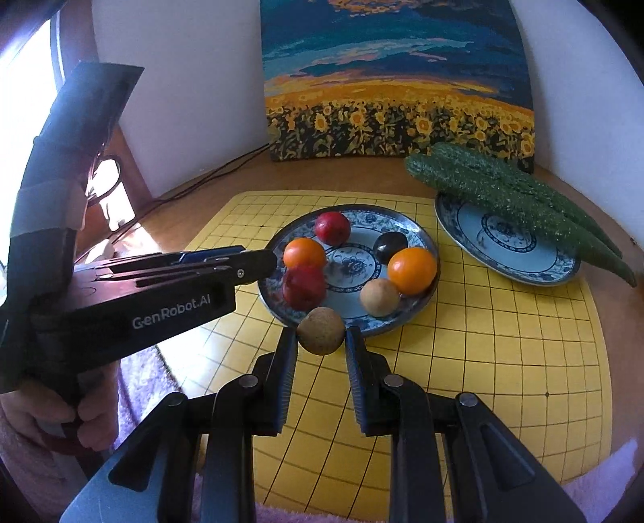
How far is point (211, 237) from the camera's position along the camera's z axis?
28.0 cm

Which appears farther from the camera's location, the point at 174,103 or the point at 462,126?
the point at 174,103

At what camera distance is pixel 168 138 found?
394mm

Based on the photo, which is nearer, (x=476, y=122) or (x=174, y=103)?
(x=476, y=122)

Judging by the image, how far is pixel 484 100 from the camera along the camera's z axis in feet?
0.88

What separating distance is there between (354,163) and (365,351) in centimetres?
33.9

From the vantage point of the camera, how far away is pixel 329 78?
0.33 m

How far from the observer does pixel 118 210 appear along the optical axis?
1.234ft

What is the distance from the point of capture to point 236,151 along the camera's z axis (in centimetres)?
47.4

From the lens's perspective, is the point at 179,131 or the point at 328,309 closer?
the point at 328,309

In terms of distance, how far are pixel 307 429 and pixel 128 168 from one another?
563mm

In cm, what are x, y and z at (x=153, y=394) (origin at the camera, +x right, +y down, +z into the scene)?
(-13.0, 9.6, 13.8)

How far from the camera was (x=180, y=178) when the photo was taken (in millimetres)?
462

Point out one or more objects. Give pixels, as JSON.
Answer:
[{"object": "fruit plate", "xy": [419, 241]}]

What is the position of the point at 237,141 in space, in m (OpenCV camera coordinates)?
(-0.185, -0.279, 0.460)

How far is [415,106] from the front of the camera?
0.32 meters

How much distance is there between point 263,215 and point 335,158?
0.623 feet

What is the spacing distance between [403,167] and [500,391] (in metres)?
0.33
